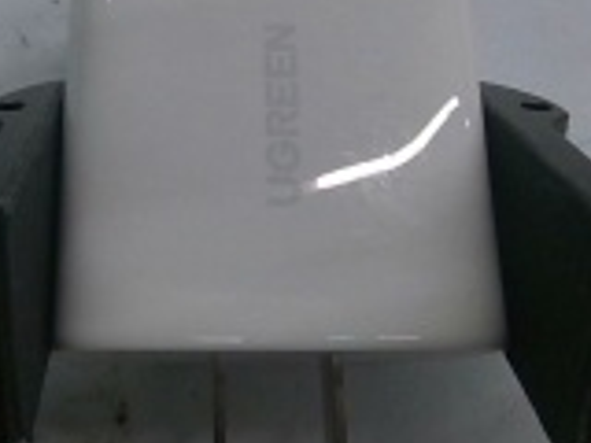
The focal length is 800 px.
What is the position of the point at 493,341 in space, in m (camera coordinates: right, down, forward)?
(0.018, 0.011, 0.081)

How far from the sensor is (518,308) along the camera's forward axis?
8.1 cm

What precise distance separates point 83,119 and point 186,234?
1.6cm

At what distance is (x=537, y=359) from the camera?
0.080 metres

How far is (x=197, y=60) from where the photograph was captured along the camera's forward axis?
78mm

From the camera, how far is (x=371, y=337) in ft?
0.255

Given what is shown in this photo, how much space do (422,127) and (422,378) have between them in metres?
0.043

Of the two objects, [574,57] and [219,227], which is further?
[574,57]

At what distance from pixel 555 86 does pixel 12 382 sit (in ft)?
0.292

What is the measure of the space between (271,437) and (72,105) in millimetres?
52

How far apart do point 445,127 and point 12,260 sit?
4.3 centimetres

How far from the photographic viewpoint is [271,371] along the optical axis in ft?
0.355

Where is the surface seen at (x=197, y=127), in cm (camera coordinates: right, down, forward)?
(-1.0, -0.9, 7.7)

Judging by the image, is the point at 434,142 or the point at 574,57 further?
the point at 574,57

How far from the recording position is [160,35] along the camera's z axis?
0.258 ft

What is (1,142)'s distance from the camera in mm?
75

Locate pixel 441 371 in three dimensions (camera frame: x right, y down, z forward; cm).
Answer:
(1.9, 1.9, 11.1)

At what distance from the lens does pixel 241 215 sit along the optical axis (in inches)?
2.98

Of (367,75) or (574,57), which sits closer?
(367,75)

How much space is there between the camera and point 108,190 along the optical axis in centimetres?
7.5

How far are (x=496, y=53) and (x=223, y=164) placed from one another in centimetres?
6.2
